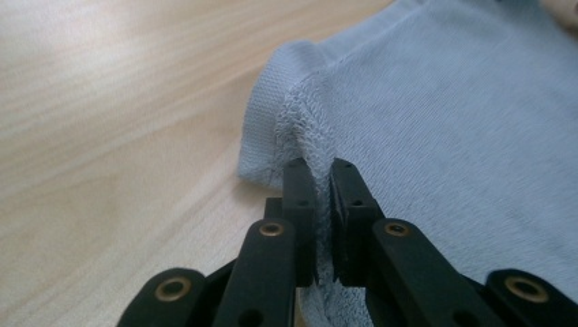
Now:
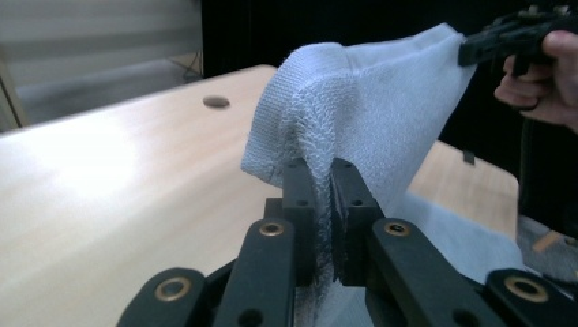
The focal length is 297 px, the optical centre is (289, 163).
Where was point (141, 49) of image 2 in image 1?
out of view
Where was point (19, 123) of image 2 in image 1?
out of view
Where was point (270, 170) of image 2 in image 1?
moved
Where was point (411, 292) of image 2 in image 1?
on the gripper
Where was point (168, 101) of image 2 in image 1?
out of view
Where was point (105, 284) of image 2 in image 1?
[26, 79]
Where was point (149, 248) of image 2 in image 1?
[117, 37]
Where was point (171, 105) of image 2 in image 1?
out of view
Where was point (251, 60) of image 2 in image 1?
out of view
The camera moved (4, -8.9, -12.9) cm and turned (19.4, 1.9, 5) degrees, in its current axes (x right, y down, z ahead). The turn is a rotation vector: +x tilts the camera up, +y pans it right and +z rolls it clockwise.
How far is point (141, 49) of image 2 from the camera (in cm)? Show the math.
In image 1: out of view, so can't triangulate
Estimated depth ≈ 158.9 cm
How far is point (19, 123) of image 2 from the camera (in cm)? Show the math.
In image 1: out of view, so can't triangulate
Estimated depth ≈ 125.9 cm
